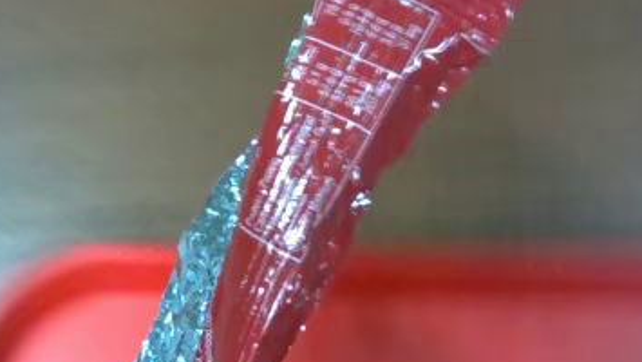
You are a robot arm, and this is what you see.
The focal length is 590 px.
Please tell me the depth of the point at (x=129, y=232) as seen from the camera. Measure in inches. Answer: 7.3 in
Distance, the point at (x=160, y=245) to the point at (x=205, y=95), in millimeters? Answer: 54 mm
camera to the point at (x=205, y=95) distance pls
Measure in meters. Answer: 0.201 m
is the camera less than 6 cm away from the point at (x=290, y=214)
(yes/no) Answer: no
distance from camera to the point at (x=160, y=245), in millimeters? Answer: 185 mm
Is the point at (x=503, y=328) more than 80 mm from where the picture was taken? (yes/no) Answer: yes
